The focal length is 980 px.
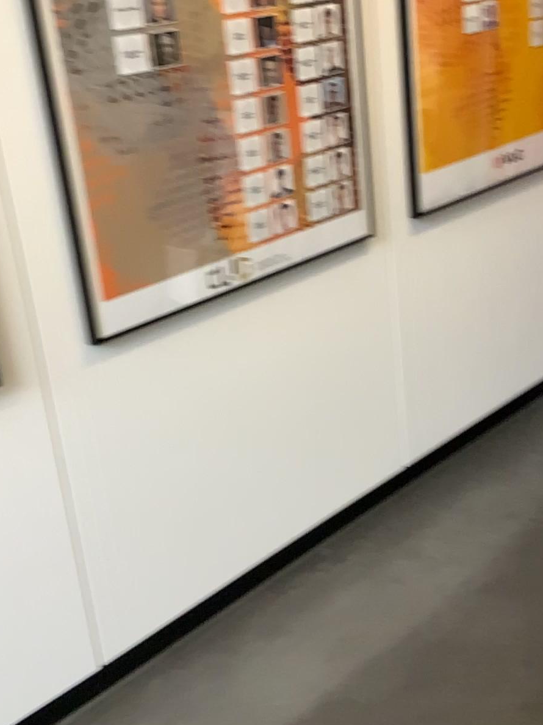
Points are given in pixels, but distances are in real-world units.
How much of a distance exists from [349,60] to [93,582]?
1.42m

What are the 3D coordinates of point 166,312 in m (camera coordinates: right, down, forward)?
(-0.24, -0.11, 2.23)

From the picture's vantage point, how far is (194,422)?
2374 mm

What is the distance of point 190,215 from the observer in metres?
2.20

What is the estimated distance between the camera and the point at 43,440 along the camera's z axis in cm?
208

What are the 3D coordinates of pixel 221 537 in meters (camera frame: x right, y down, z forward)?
(-0.13, 0.44, 2.54)

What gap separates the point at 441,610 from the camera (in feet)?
8.20

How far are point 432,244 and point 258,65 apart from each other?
0.90 metres

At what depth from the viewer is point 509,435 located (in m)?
3.27

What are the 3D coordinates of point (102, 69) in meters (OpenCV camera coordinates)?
(-0.34, -0.59, 1.95)

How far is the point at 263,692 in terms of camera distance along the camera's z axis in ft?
7.54

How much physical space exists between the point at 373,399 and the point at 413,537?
402 millimetres

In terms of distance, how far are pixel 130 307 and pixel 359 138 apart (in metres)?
0.82

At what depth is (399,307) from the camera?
2.86 m

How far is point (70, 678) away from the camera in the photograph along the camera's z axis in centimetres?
227

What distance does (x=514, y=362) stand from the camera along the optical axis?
11.0 ft
